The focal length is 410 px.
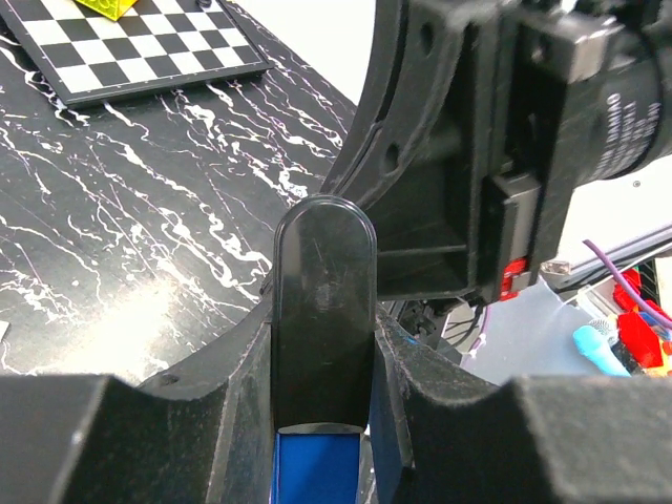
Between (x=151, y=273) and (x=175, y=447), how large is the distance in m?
0.415

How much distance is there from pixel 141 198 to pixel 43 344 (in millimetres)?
182

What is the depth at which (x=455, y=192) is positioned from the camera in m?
0.133

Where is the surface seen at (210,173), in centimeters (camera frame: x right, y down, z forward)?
(-15.1, -10.4, 52.6)

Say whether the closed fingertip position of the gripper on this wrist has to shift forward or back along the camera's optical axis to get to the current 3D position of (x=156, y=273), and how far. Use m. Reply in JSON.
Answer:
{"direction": "forward", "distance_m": 0.287}

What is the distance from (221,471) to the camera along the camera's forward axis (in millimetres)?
69

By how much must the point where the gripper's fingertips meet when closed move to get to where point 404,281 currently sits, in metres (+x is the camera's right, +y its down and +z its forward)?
(0.032, -0.008, 0.011)

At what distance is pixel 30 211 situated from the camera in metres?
0.402

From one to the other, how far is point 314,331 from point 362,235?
28 mm

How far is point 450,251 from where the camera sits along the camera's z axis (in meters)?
0.144

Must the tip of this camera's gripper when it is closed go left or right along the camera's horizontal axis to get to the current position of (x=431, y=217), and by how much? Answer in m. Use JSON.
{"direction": "right", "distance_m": 0.038}

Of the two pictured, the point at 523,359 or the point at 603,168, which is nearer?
the point at 603,168

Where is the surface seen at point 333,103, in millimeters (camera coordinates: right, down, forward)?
(9, -265, 716)

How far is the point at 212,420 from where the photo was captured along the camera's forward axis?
0.211ft

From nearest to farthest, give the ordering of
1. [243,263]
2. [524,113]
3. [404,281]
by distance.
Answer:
[524,113]
[404,281]
[243,263]

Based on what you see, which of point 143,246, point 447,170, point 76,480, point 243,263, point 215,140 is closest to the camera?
point 76,480

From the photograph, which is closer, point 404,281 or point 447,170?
point 447,170

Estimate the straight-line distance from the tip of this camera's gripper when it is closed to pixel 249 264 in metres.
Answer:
0.359

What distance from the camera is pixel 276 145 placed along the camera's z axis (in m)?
0.605

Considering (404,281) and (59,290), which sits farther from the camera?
(59,290)

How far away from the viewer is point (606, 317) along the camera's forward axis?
81.8 centimetres

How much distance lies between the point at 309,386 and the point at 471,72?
8.9 centimetres

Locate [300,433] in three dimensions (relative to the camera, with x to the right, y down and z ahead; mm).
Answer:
(-7, 48, 110)

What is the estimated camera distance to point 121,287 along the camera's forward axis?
41.3cm

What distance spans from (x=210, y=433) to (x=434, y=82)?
93mm

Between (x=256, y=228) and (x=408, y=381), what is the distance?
0.467 m

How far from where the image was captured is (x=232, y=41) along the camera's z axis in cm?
62.8
